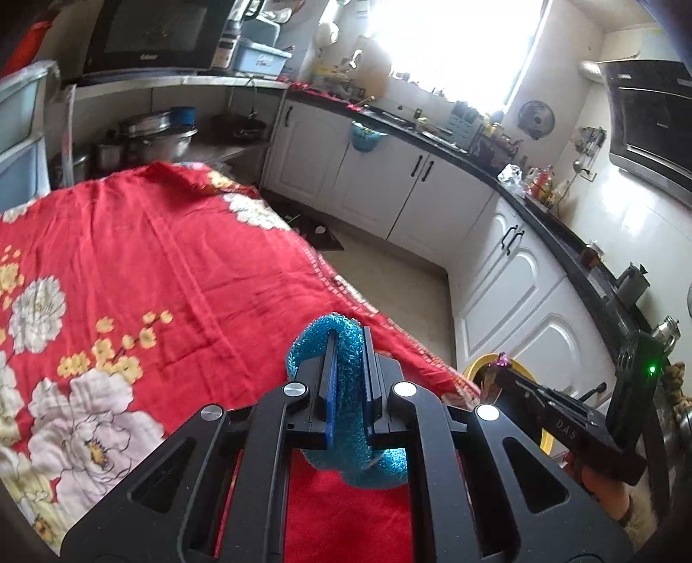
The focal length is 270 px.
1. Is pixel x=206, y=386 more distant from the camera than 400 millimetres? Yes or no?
no
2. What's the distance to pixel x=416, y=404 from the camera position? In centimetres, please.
6.5 centimetres
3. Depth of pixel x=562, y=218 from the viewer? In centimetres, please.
124.4 centimetres
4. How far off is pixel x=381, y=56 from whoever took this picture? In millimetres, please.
1362 millimetres
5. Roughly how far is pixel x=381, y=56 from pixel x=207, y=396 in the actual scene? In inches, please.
79.5 inches
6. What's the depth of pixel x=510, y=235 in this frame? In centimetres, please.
96.5 centimetres
